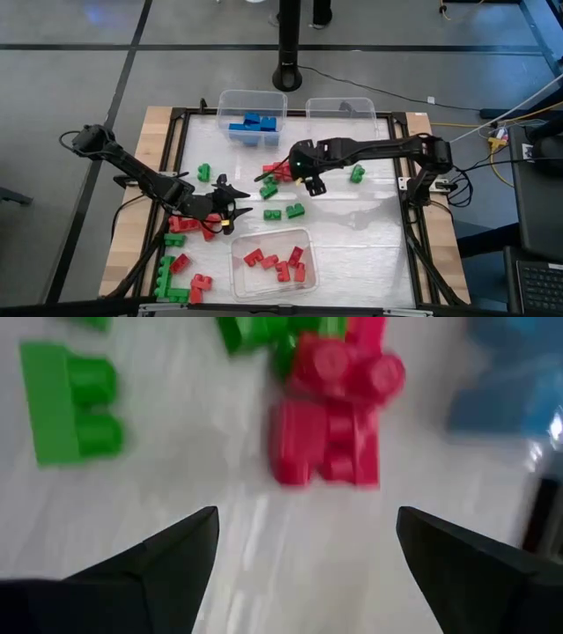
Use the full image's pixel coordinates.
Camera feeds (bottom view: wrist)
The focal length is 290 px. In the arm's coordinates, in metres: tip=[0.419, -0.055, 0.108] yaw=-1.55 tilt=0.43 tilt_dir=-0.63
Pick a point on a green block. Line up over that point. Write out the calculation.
Green block: at (69, 401)
Where the gripper would land: (254, 497)
Gap right in the picture ≈ -0.106 m
Gap up in the picture ≈ 0.057 m
Picture right, in the arm's axes = (cos(yaw), sin(yaw)) = (cos(-1.55), sin(-1.55)) = (0.021, -1.000)
Picture up, in the arm's axes = (-sin(yaw), cos(yaw)) = (1.000, 0.021)
Move = gap right × picture right + gap up × picture up = -0.106 × (0.021, -1.000) + 0.057 × (1.000, 0.021) = (0.055, 0.107) m
Goal = tip + move = (0.419, -0.055) + (0.055, 0.107) = (0.474, 0.052) m
Distance to move = √(0.055² + 0.107²) = 0.120 m
Already lined up (within 0.02 m)? 0.120 ≥ 0.02, so no
